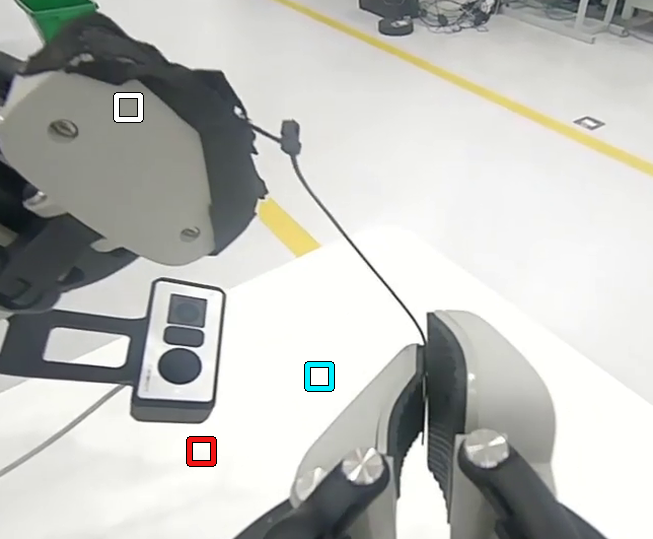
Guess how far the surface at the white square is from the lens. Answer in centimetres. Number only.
12.9
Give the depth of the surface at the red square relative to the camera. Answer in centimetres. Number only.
38.9
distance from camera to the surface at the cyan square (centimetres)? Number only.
43.4
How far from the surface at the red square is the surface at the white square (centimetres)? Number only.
32.8
